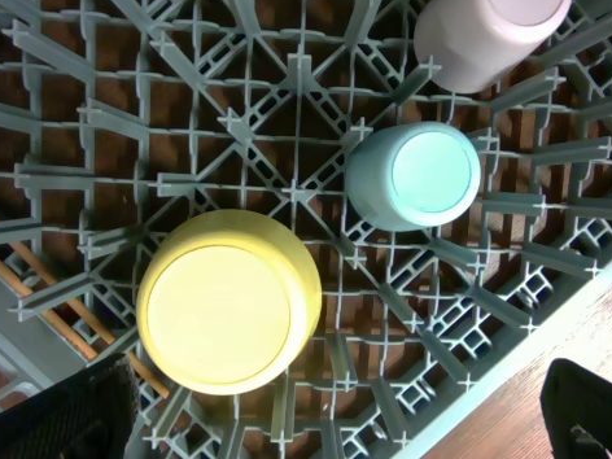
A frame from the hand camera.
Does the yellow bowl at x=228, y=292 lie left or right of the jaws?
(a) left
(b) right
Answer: (a) left
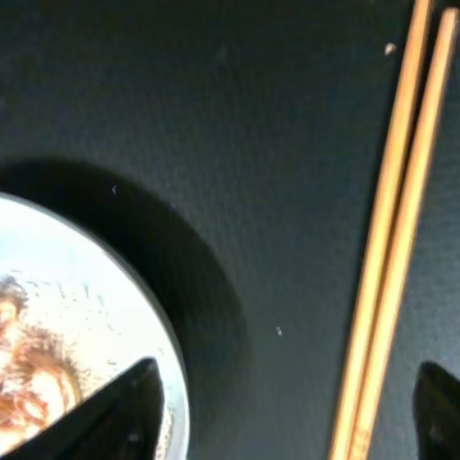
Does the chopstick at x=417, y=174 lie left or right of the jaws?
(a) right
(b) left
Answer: (a) right
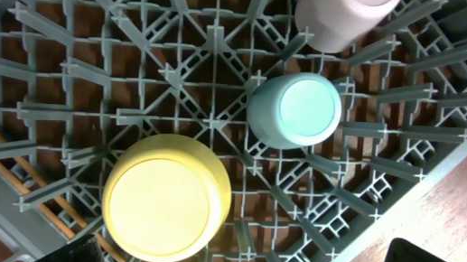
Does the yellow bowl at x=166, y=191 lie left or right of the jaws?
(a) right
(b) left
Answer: (b) left
